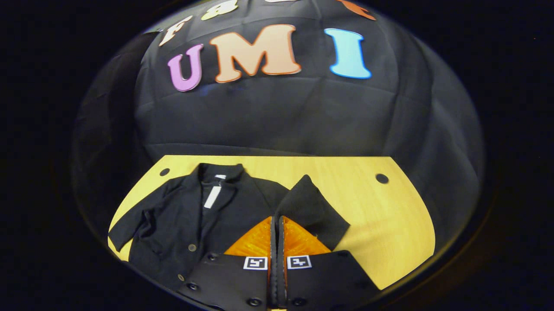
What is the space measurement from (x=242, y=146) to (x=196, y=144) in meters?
0.311

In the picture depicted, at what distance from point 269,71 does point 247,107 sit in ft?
0.717

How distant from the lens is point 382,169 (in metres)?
0.534

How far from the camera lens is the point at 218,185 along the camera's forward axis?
1.516 feet

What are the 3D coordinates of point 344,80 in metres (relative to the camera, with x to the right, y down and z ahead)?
(0.304, -0.433, 0.443)

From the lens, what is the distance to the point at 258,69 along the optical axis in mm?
465

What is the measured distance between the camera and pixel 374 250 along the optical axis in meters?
0.246

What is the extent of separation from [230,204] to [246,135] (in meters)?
0.425

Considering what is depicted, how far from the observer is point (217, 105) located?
1.973 feet

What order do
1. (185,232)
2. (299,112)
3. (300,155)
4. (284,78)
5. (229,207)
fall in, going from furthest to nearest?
(300,155)
(299,112)
(284,78)
(229,207)
(185,232)

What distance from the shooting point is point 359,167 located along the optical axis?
55.7 centimetres

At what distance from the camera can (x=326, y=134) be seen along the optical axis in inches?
24.46

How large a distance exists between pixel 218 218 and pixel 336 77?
73.8cm

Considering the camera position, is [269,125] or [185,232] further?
[269,125]

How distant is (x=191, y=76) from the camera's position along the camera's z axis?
0.491 meters

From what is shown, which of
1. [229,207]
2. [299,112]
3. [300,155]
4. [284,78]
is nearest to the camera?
[229,207]

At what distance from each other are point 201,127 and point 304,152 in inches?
23.01

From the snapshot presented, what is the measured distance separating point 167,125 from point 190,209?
2.345 ft

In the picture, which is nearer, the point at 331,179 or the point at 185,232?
the point at 185,232

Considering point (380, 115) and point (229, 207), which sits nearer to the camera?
point (229, 207)

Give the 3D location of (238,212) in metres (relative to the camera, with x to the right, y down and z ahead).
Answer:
(-0.100, 0.140, 0.379)

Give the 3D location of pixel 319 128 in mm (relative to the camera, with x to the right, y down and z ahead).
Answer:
(208, -213, 609)

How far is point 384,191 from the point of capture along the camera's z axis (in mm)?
420
